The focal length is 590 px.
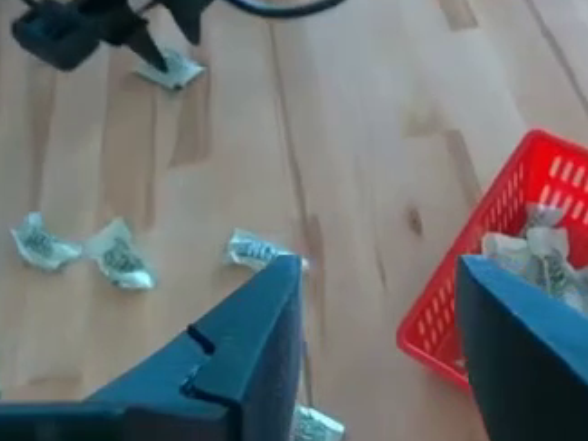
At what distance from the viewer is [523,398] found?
8.0cm

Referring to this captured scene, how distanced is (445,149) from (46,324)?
285 mm

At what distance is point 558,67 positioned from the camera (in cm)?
41.8

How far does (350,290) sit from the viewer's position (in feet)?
1.182

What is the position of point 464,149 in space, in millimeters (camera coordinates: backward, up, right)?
(-397, 49, 117)

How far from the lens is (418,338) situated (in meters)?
0.296

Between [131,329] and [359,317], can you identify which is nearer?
[359,317]

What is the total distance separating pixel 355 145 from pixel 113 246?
178mm

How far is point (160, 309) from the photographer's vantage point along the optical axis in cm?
37.6

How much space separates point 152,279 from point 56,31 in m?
0.164

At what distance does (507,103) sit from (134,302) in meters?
0.288

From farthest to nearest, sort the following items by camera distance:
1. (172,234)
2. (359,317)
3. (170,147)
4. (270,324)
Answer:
(170,147)
(172,234)
(359,317)
(270,324)

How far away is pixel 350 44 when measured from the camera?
1.534ft

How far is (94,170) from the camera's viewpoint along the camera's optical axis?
0.444m

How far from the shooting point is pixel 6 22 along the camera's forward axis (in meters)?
0.558

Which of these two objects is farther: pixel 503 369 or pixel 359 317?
pixel 359 317

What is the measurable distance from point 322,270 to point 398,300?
0.167 feet

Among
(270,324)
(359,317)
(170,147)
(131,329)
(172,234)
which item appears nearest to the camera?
(270,324)

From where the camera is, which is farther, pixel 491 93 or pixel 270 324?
pixel 491 93

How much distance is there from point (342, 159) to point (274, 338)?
34.0 centimetres

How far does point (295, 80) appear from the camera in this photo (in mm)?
457

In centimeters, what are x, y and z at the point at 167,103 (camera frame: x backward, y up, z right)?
(-46.8, 9.2, -9.9)

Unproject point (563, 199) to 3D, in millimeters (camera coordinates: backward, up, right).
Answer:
(-343, 12, 162)
